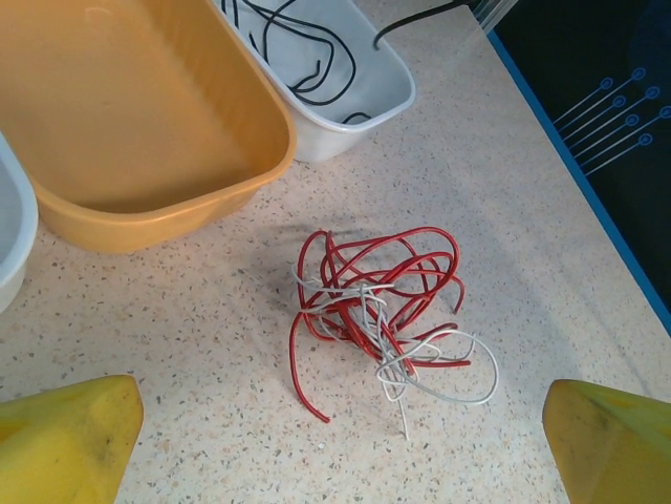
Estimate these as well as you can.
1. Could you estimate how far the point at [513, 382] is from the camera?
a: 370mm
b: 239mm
a: 370mm
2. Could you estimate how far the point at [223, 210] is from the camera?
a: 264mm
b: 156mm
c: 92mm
a: 264mm
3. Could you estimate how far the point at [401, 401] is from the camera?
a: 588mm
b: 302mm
b: 302mm
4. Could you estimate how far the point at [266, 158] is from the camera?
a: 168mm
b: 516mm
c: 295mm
c: 295mm
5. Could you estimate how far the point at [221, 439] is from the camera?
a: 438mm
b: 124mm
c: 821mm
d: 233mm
d: 233mm
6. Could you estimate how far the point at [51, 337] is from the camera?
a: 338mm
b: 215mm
b: 215mm
